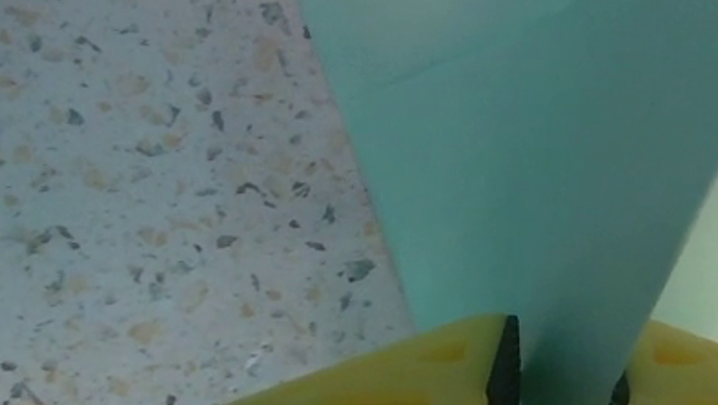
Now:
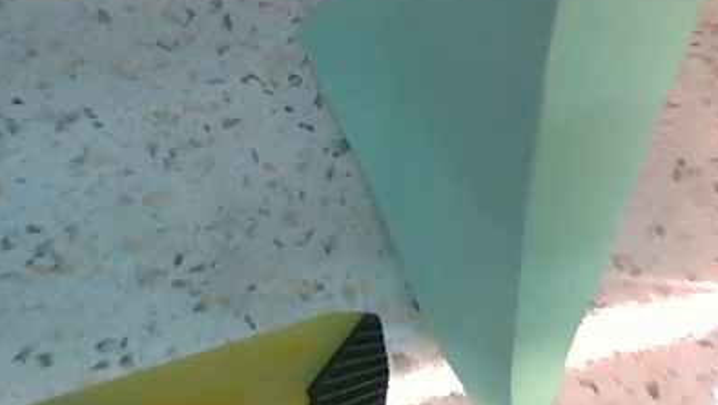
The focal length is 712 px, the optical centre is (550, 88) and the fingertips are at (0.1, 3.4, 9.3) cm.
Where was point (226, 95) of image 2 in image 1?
[220, 209]
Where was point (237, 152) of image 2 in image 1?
[235, 276]
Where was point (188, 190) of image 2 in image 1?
[179, 322]
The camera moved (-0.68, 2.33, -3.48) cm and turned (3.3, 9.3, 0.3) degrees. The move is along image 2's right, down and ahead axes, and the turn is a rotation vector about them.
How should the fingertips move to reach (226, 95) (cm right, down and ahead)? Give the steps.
Match in image 1: (220, 209)
Lens distortion: small
Corrected for the turn = (220, 209) rotated by (-3.3, -9.3, -0.3) degrees = (62, 268)
Shift in y = 268 - 95 = 173 px
Pixels from centre = 268 - 88 = 180 px
Depth = (focal length * move down - pixels from centre * move ahead) / shift = (712 * 2.33 - 180 * (-3.48)) / 173 = (1658.96 - (-626.4)) / 173 = 2285.36 / 173 = 13.2 cm
Right of the camera = (x - centre x) * depth / focal length = (226 - 550) * 13.2 / 712 = -6.0 cm
Down from the camera = (y - centre y) * depth / focal length = (95 - 88) * 13.2 / 712 = 0.1 cm
Offset = (right, down, depth) - fingertips = (-6.0, 0.1, 13.2) - (0.1, 3.4, 9.3) = (-6.1, -3.3, 3.9) cm
Is that point where the fingertips would close? no
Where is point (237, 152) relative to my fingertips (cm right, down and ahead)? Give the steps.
Match in image 1: (235, 276)
Lens distortion: small
Corrected for the turn = (235, 276) rotated by (-3.3, -9.3, -0.3) degrees = (78, 343)
Shift in y = 343 - 152 = 191 px
Pixels from centre = 343 - 88 = 255 px
Depth = (focal length * move down - pixels from centre * move ahead) / shift = (712 * 2.33 - 255 * (-3.48)) / 191 = (1658.96 - (-887.4)) / 191 = 2546.36 / 191 = 13.3 cm
Right of the camera = (x - centre x) * depth / focal length = (237 - 550) * 13.3 / 712 = -5.8 cm
Down from the camera = (y - centre y) * depth / focal length = (152 - 88) * 13.3 / 712 = 1.2 cm
Offset = (right, down, depth) - fingertips = (-5.8, 1.2, 13.3) - (0.1, 3.4, 9.3) = (-5.9, -2.2, 4.0) cm
Is that point where the fingertips would close? no
